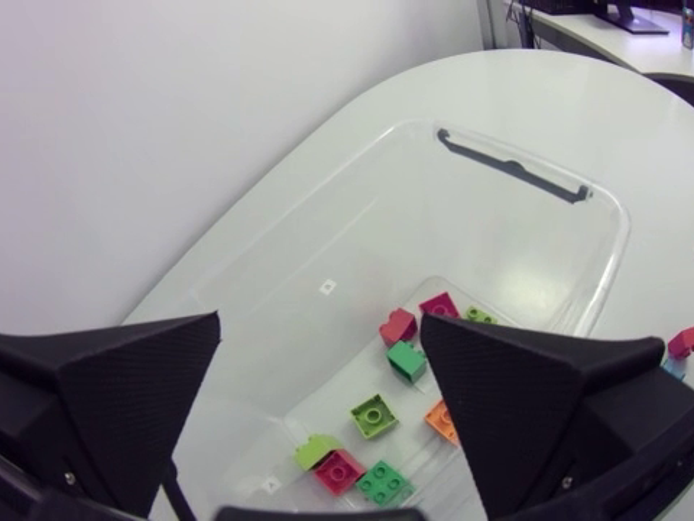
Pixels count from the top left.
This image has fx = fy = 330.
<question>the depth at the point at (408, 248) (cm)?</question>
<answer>30.0 cm</answer>
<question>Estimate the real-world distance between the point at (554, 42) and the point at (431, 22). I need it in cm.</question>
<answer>53.3 cm</answer>
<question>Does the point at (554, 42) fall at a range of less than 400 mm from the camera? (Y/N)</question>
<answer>N</answer>
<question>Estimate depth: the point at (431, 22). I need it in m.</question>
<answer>0.767 m</answer>
